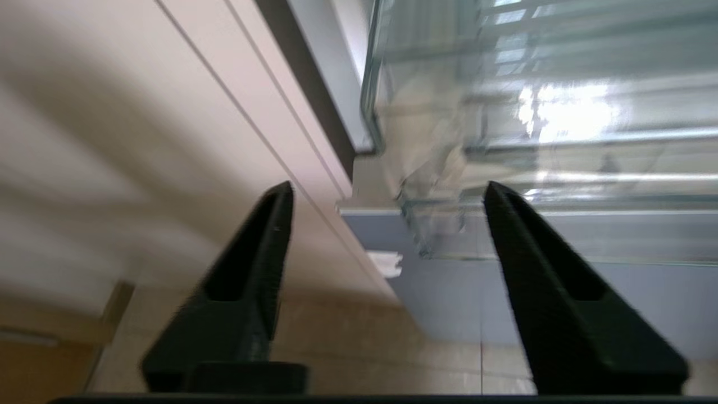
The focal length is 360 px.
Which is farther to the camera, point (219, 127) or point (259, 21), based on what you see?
point (219, 127)

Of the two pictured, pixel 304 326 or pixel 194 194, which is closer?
pixel 194 194

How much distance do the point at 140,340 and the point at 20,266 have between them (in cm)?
41.3

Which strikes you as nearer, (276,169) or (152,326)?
(276,169)

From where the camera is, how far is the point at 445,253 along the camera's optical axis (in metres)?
0.392

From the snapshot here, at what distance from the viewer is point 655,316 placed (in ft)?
1.642

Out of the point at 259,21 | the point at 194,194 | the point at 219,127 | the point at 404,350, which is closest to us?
the point at 259,21

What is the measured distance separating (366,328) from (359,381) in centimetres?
14.5

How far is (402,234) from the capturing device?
0.357 metres

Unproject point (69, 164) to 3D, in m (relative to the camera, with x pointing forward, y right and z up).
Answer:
(0.507, -0.408, 0.052)

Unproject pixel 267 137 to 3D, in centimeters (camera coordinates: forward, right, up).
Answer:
(38.6, -10.0, 6.8)

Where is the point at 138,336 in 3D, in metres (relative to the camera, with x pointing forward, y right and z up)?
(1.239, -0.761, -0.462)

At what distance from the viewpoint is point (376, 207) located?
1.055 feet

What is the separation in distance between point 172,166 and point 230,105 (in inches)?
7.12

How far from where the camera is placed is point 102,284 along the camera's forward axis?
4.040 ft

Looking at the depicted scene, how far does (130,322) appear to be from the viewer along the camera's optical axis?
50.10 inches

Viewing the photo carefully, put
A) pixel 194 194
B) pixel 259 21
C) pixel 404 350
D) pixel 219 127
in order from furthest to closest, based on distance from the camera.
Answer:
pixel 404 350 > pixel 194 194 > pixel 219 127 > pixel 259 21

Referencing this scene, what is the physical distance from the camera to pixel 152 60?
305mm

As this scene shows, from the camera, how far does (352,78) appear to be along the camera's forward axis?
27.6 cm

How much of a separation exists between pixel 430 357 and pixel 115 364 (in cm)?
104.8

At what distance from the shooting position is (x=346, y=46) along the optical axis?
0.251 metres

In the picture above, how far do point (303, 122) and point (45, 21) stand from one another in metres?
0.214

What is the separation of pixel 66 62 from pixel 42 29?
3.4cm
